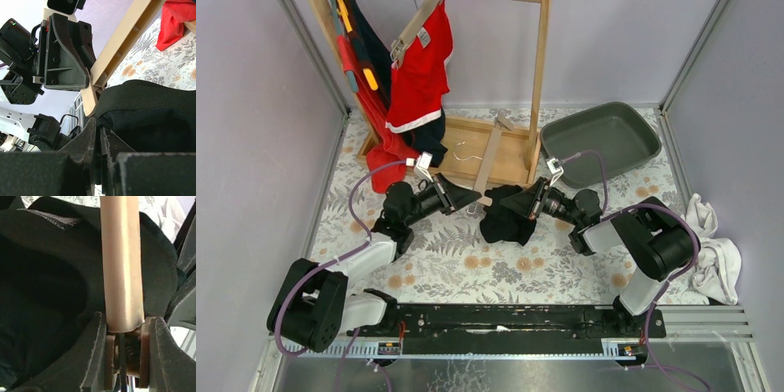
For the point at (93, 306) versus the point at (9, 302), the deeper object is the point at (9, 302).
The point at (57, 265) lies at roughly 0.199 m from the camera.
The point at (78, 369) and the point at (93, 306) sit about 0.092 m from each other.
